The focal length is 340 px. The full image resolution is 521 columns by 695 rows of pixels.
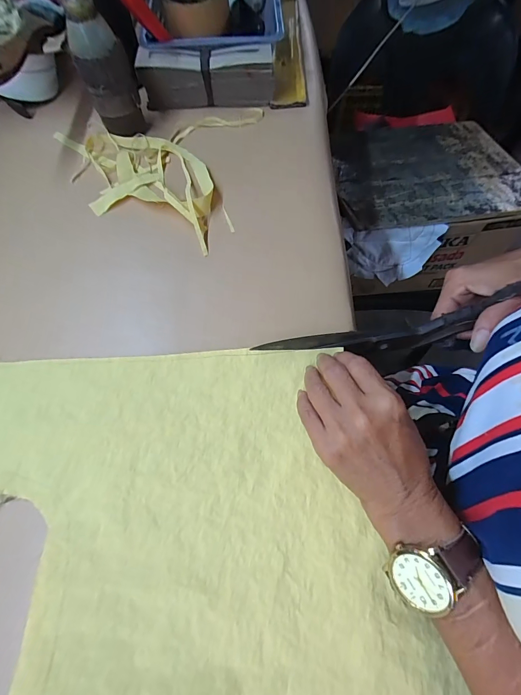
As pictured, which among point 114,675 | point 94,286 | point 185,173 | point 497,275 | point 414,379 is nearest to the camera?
point 114,675

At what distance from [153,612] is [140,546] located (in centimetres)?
4.0

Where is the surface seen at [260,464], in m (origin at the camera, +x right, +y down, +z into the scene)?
(0.000, 0.090, 0.270)

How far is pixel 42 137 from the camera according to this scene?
0.41 meters

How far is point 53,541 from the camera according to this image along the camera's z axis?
0.822 ft

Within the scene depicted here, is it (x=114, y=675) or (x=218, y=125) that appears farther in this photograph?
(x=218, y=125)

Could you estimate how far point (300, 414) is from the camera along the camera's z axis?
0.26 meters

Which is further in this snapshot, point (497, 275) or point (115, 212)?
point (115, 212)

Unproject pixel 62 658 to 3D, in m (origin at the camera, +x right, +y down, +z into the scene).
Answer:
(-0.121, 0.190, 0.221)

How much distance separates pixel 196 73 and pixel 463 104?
1.45 m

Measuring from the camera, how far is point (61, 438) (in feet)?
0.92

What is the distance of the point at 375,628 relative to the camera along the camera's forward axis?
22.6 centimetres

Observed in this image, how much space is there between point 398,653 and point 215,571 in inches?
4.96

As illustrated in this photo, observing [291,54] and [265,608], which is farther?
[291,54]

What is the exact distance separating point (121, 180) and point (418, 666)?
0.49 m

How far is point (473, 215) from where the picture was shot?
558mm

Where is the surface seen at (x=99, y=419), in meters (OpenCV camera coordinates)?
(-0.130, 0.058, 0.285)

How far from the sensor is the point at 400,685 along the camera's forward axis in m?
0.22

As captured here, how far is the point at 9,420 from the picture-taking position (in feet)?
0.94

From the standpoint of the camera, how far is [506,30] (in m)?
0.71

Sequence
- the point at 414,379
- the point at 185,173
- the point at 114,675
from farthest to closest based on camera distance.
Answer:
the point at 414,379
the point at 185,173
the point at 114,675

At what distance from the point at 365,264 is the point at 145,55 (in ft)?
1.40

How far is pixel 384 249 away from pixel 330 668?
0.54m
